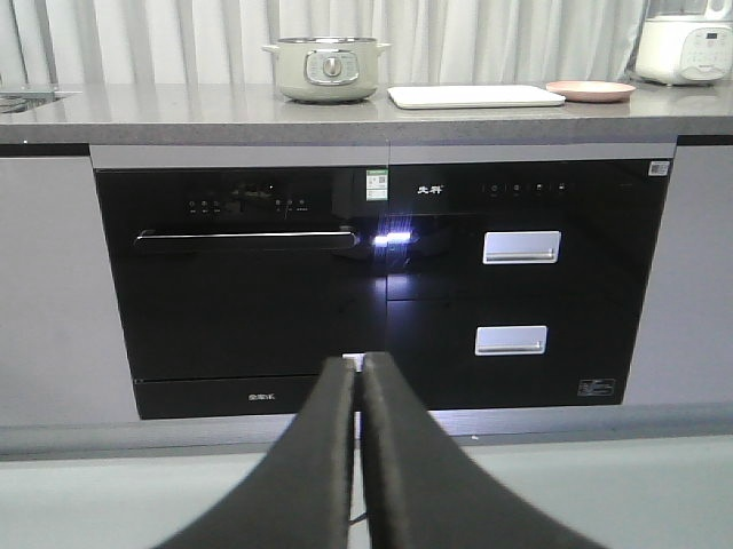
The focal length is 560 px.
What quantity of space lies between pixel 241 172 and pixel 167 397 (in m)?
0.58

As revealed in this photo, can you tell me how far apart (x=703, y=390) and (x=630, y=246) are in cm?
47.0

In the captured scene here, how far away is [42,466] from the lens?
4.524 ft

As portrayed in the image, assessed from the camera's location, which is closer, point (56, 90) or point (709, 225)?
point (709, 225)

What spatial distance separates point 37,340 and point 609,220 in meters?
1.27

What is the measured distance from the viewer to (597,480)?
1325mm

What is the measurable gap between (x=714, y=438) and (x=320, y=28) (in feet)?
5.01

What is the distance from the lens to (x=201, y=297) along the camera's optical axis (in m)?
1.24

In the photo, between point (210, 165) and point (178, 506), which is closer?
point (210, 165)

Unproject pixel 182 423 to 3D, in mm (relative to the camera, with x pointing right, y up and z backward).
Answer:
(-411, -422, -1382)

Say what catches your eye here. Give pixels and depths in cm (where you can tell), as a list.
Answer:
- round pink plate (590,90): 125.3 cm
- cream-white rectangular plastic tray (475,96): 132.0 cm
- grey stone countertop (172,114)

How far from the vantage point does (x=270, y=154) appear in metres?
1.13

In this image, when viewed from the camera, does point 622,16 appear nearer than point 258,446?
No

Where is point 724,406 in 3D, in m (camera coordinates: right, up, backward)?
(0.940, -0.396, -1.437)

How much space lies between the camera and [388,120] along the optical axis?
43.78 inches

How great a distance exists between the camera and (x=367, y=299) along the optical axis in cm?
126.4

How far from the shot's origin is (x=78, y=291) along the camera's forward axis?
121.6 centimetres

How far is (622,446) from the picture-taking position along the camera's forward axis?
1.43 m
